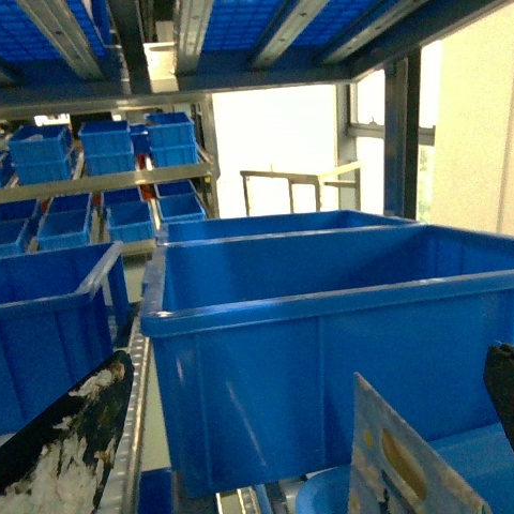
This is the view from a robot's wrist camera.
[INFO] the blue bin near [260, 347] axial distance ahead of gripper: 7 inches
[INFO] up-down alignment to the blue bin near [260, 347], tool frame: 6 inches down
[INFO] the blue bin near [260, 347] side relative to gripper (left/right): left
